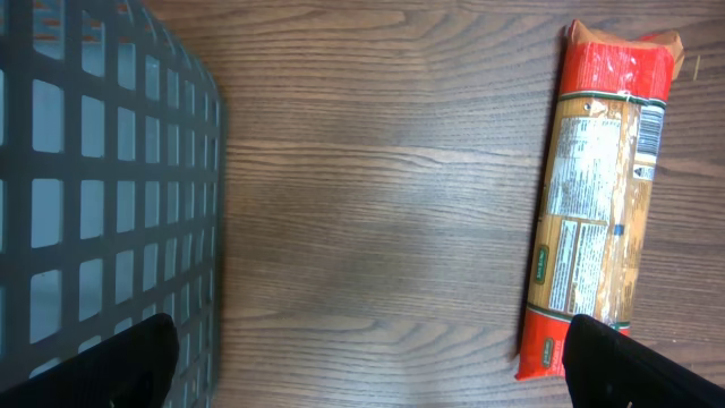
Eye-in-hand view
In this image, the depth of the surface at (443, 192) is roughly 34.0 cm.
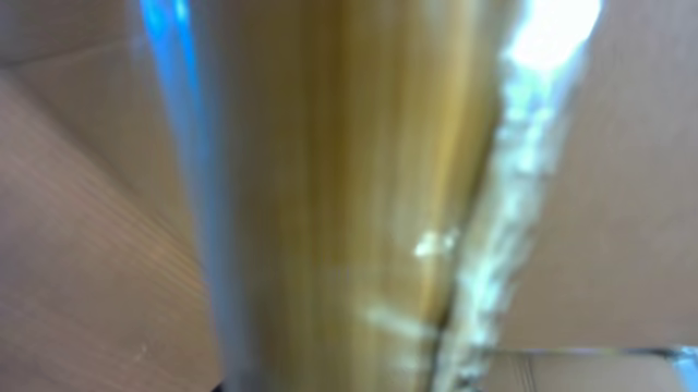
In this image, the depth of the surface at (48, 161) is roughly 27.3 cm.
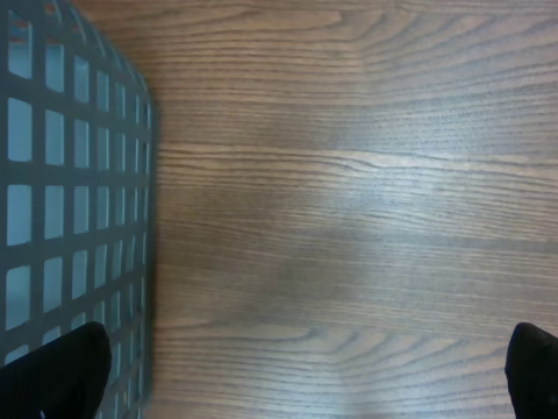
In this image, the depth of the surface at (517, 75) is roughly 31.3 cm.
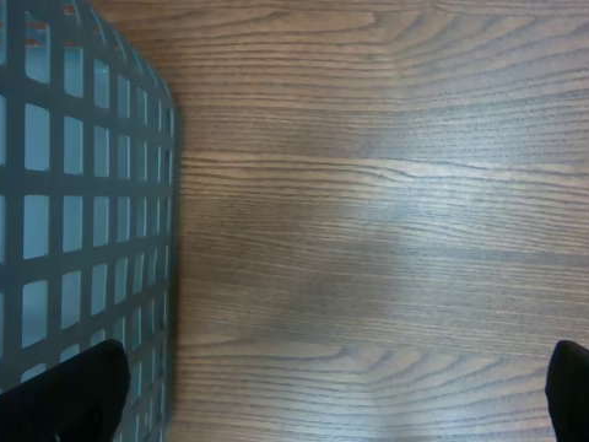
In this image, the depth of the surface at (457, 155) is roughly 32.4 cm.
